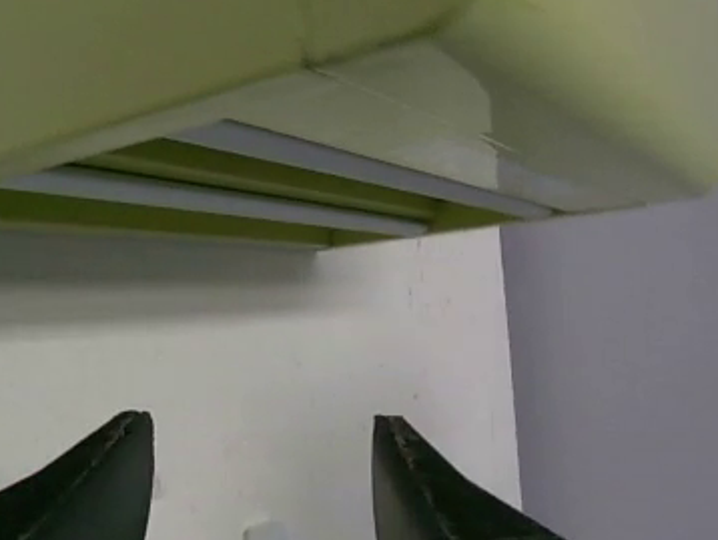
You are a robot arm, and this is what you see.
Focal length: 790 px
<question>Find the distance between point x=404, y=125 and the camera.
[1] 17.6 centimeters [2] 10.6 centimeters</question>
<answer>1</answer>
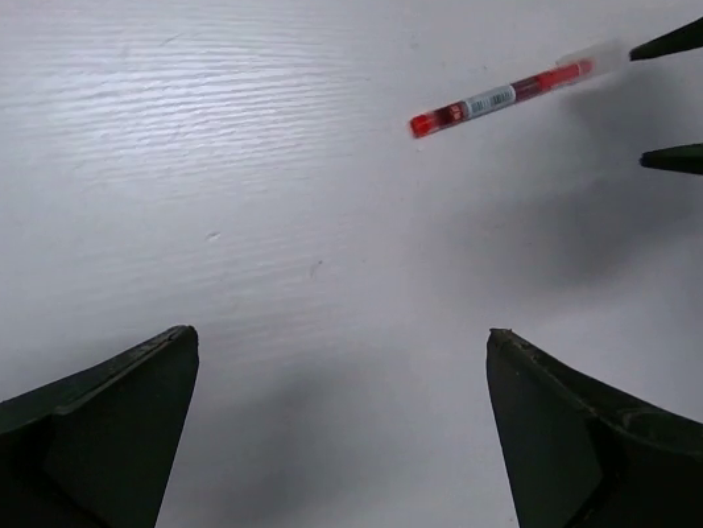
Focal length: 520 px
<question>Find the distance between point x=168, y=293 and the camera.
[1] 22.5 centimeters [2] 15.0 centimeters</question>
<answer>1</answer>
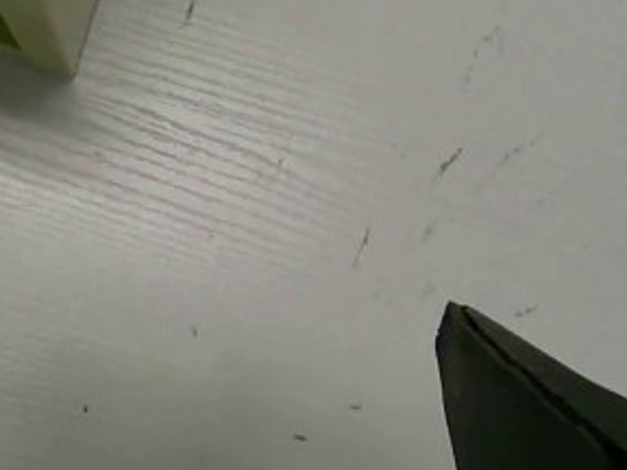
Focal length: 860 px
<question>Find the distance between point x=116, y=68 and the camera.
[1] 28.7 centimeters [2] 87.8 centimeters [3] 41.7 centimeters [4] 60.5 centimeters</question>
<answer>1</answer>
